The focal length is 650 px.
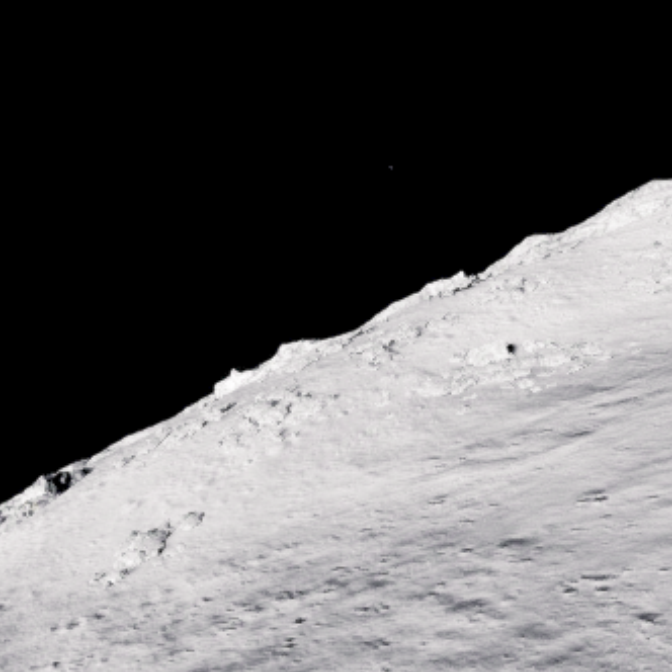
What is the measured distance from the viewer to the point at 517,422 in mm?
28852

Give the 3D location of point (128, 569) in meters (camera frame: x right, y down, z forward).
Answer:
(-9.17, 10.44, 29.82)

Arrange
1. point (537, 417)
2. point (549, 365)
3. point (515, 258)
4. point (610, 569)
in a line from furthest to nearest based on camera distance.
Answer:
point (515, 258)
point (549, 365)
point (537, 417)
point (610, 569)

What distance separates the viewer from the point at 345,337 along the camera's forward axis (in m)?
55.2

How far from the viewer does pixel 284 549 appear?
81.6 ft

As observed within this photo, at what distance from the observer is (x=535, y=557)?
15.0m

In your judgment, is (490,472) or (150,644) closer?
(150,644)

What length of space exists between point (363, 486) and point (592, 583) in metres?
16.0

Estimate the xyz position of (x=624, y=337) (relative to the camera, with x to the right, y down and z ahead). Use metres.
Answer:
(16.37, 0.07, 35.80)

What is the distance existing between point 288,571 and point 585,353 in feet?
70.1

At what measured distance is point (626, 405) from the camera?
2460cm

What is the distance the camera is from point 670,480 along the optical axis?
16179mm

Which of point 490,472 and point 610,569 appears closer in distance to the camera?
point 610,569

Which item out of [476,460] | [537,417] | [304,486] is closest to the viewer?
[476,460]

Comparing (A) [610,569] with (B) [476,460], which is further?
(B) [476,460]

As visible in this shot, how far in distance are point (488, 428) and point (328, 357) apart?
23.1m

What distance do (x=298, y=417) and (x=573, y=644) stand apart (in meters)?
28.8

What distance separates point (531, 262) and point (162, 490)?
1547 inches

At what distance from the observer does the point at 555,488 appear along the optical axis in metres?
18.9

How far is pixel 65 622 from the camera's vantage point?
26.6 meters

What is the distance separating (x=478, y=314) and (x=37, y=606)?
32971 mm

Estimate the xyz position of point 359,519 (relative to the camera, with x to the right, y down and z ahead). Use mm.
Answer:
(945, 6868, 24508)

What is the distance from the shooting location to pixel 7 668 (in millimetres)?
24057
